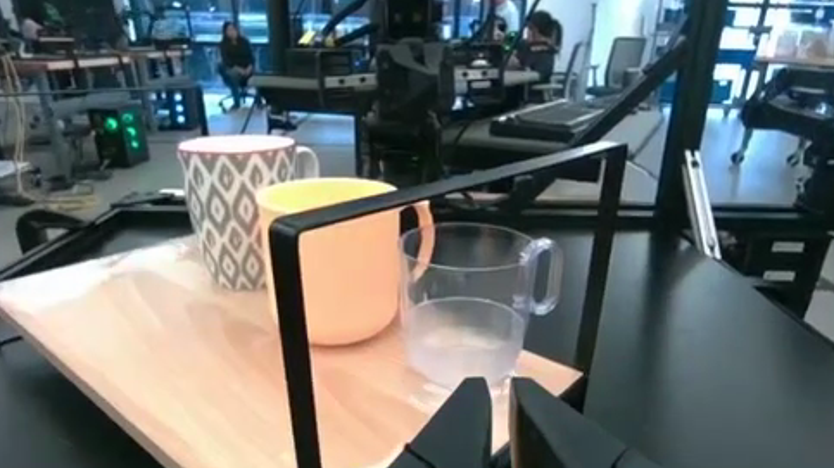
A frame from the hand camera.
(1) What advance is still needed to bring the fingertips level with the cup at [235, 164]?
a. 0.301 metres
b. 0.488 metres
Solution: a.
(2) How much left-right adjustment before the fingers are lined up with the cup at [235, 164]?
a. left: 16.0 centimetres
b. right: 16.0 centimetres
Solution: a.
